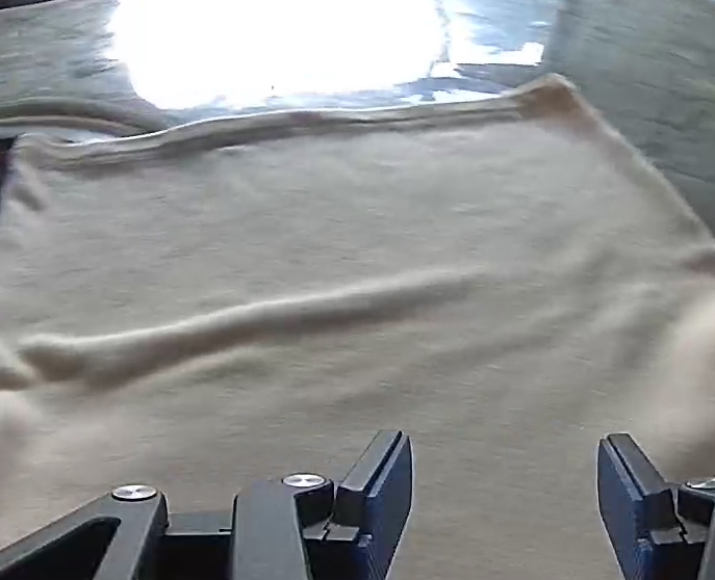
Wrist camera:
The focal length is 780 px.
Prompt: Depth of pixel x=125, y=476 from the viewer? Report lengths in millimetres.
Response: 201 mm.

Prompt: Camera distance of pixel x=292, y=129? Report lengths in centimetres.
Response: Looks like 35.7 cm.

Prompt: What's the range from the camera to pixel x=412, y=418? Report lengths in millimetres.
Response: Its depth is about 220 mm.

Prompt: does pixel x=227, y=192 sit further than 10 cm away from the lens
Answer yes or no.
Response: Yes

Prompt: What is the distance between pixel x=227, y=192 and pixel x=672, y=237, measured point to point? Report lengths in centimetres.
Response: They're about 18.2 cm apart.

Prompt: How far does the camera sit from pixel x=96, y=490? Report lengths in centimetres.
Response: Close to 19.7 cm.

